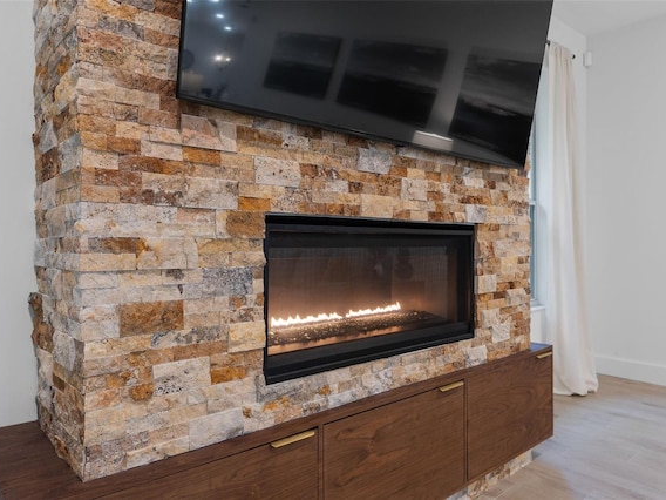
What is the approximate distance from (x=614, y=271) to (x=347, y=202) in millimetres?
3247

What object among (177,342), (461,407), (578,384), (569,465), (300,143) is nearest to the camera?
(177,342)

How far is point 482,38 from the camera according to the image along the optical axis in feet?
6.51

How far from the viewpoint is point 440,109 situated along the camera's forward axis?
1.91m

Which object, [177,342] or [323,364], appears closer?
[177,342]

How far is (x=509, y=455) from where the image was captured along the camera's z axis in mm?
2240

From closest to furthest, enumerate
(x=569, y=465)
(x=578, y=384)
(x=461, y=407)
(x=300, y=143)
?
(x=300, y=143) < (x=461, y=407) < (x=569, y=465) < (x=578, y=384)

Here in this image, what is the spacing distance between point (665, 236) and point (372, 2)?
10.8ft

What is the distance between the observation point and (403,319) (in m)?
2.03

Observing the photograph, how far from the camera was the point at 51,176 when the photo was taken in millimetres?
1350

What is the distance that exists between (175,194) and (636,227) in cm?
382

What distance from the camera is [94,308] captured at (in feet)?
3.75

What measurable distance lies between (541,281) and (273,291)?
2698 millimetres

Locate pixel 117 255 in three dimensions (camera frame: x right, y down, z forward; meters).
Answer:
(-0.51, 0.01, 1.18)

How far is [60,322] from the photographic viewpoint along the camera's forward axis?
127 cm

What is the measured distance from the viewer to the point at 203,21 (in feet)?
4.04

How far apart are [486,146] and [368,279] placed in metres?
0.81

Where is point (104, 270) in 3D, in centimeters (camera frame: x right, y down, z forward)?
(-53, 5, 116)

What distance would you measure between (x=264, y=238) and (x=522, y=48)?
5.09 feet

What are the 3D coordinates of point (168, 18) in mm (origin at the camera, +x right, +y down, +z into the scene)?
(-425, -598, 1272)

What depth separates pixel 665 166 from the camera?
3.70 meters

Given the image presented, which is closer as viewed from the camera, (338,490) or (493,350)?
(338,490)
